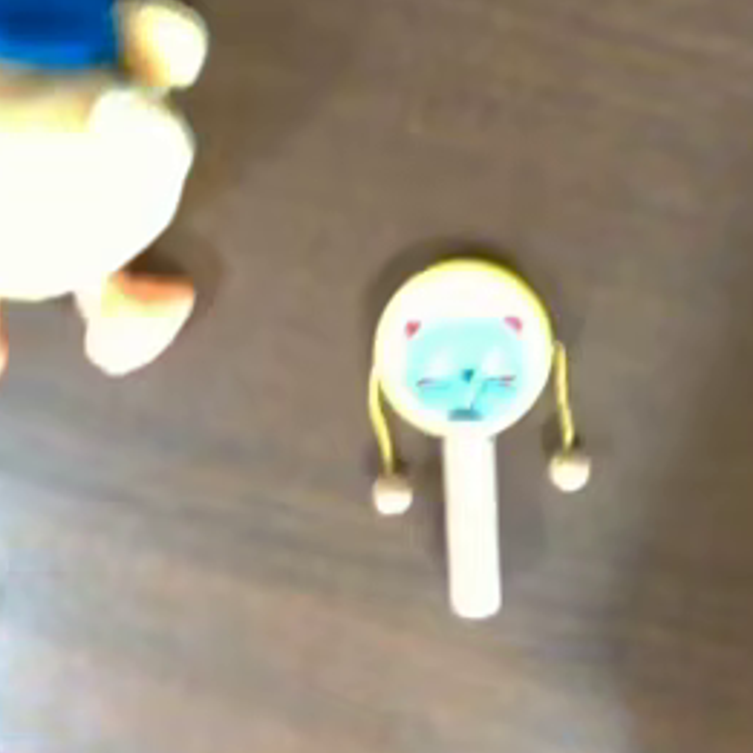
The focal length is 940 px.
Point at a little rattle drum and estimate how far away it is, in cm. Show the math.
Location: (465, 353)
Edge pixels: (433, 267), (499, 560)
Size in the image = sqrt((499 - 433)**2 + (560 - 267)**2) = 300 px
True size ~ 9.1 cm
Distance from the camera = focal length * true size / size in the image = 940 * 9.1 / 300 = 28.5 cm
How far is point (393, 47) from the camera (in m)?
0.271
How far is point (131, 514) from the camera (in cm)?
30.7
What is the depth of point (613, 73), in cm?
26.3
